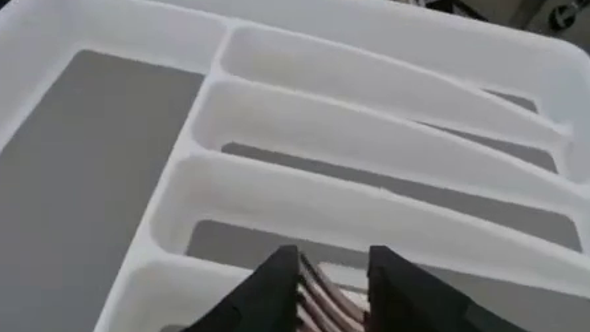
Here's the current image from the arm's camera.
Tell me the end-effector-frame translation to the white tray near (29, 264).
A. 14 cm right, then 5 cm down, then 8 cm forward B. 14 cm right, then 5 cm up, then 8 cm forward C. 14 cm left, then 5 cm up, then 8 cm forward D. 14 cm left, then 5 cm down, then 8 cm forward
D
